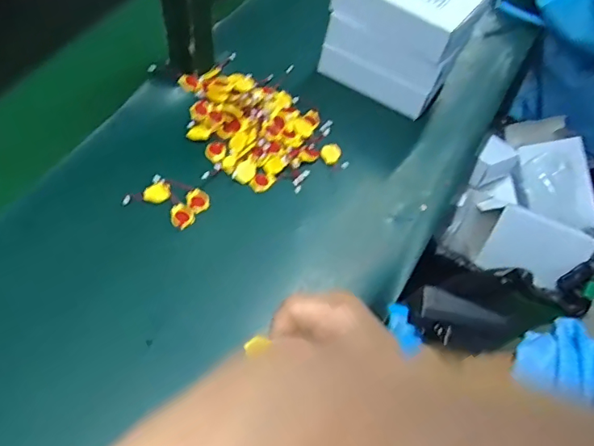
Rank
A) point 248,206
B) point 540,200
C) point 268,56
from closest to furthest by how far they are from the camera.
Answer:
point 248,206, point 268,56, point 540,200

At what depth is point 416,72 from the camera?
1.806 feet

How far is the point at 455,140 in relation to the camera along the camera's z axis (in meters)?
0.570

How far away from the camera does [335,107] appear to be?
0.637 m

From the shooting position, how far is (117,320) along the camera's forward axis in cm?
42.9

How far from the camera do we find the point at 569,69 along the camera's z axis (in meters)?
0.835

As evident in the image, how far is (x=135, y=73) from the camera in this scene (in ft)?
1.841

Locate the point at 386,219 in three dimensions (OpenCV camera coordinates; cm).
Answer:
(9.1, -0.4, 51.7)

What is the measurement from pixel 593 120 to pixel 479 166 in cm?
34.7

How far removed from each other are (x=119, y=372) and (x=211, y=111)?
0.286 m

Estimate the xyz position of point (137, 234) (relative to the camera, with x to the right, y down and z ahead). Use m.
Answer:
(-0.151, 0.011, 0.459)

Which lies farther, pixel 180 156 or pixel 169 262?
pixel 180 156

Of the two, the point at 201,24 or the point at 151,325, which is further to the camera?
the point at 201,24

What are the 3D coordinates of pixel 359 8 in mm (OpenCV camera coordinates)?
(65, -228, 535)

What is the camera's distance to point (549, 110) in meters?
0.937

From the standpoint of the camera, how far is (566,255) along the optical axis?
69.0 cm

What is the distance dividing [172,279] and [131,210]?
8.0cm

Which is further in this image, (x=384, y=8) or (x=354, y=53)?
(x=354, y=53)

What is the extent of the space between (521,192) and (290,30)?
42.2cm

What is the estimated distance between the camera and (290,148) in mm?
538

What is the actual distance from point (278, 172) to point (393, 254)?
14.3cm

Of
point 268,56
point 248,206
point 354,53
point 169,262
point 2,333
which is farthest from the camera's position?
point 268,56

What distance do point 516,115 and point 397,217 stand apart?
61.0 cm
